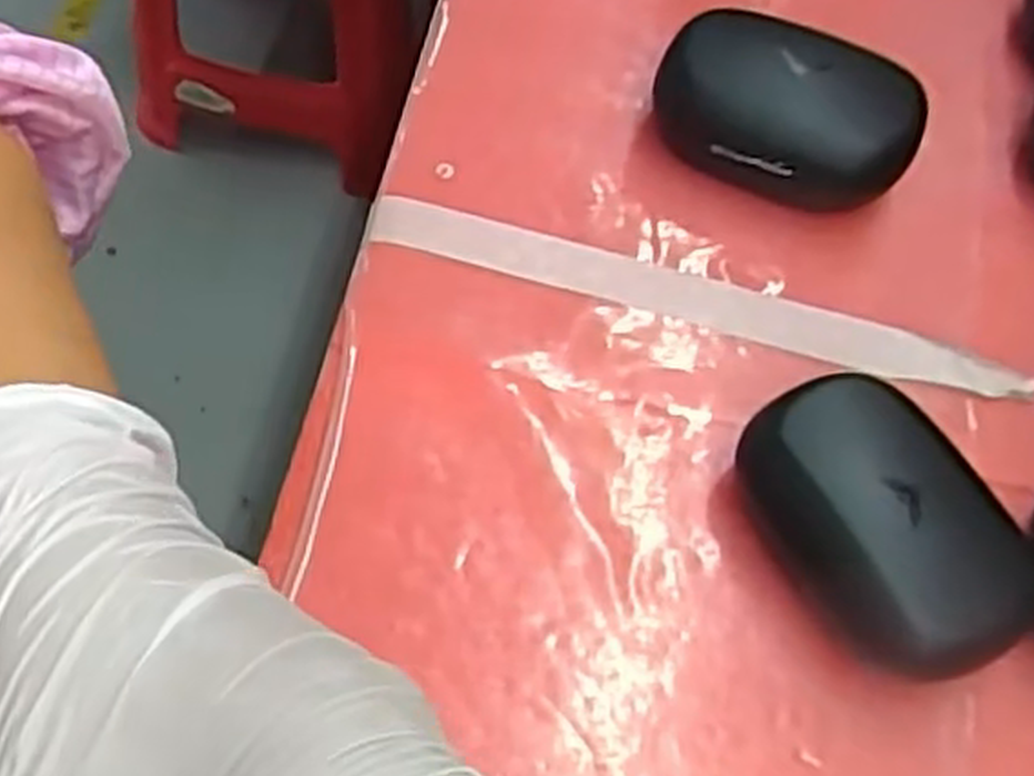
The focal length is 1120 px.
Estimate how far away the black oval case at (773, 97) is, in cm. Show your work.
Endpoints: (659, 63), (916, 154)
Physical size ≈ 9.2 cm
Size in pixels = sqrt((916 - 659)^2 + (154 - 63)^2) = 273 px
Distance from the camera = focal length * physical size / size in pixels = 1120 * 9.2 / 273 = 37.7 cm
